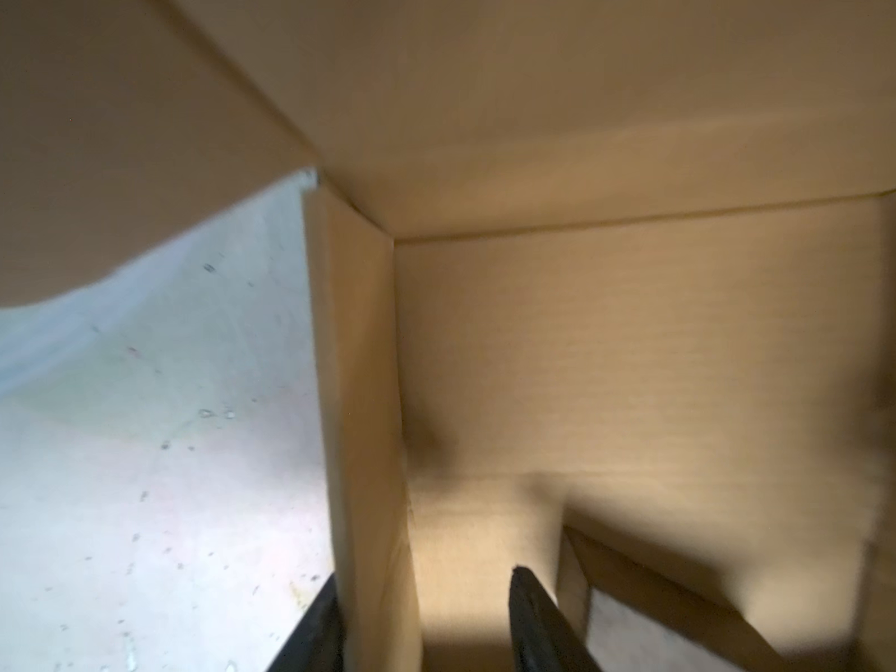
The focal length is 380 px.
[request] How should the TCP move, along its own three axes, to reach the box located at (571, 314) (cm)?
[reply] Measured from the fingertips in the gripper frame, the box located at (571, 314) lies 4.5 cm to the right, 5.0 cm up and 4.7 cm forward.
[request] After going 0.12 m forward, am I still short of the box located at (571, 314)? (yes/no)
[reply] no
